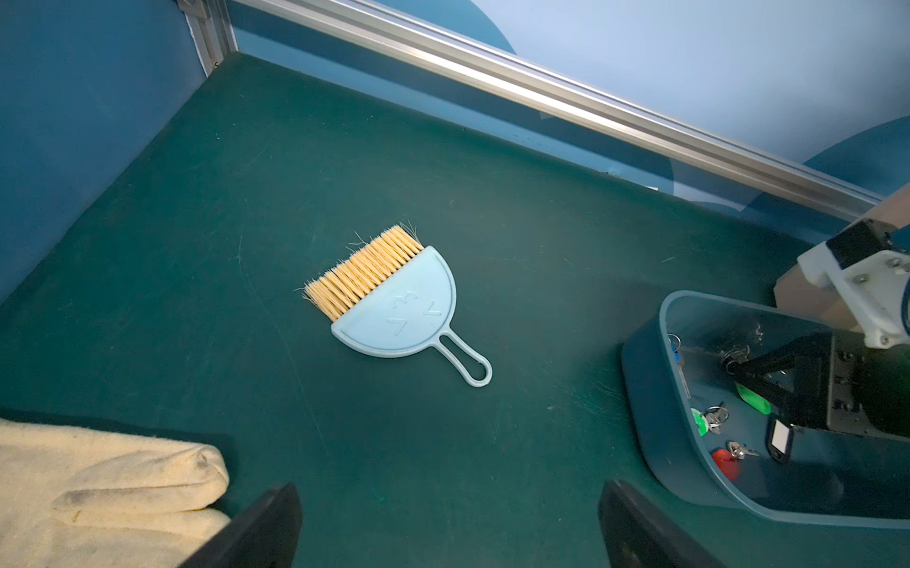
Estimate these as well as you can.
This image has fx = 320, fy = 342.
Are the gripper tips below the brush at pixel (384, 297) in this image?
Yes.

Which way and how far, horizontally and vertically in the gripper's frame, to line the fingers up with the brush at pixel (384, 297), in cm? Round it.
It's 5 cm to the left and 3 cm down.

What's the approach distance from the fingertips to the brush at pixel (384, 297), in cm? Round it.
Approximately 17 cm.

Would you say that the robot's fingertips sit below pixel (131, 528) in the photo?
No.

